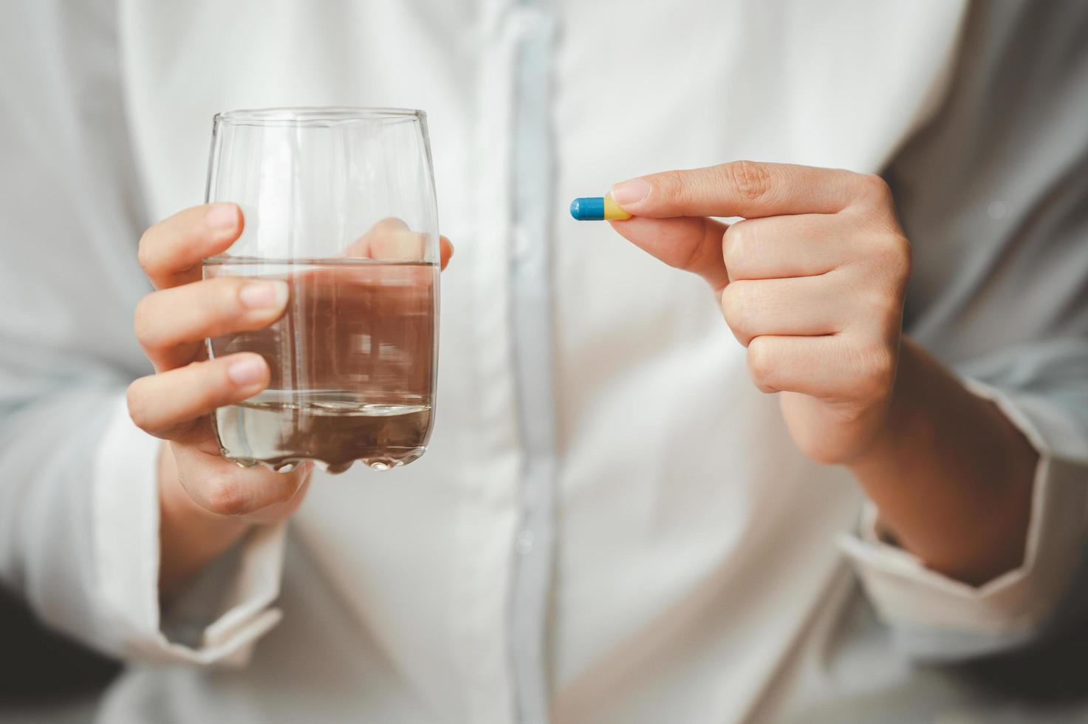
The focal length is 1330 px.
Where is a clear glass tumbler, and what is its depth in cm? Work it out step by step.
Location: (334, 278)
Edge pixels: (324, 108), (340, 470)
Apparent span = √((340 - 324)² + (470 - 108)²) = 362 px
Real span ≈ 11.0 cm
Distance from the camera = focal length · real span / apparent span = 1330 · 11.0 / 362 = 40.4 cm
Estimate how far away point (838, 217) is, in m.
0.437
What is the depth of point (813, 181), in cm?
43.5
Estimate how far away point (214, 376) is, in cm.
39.5
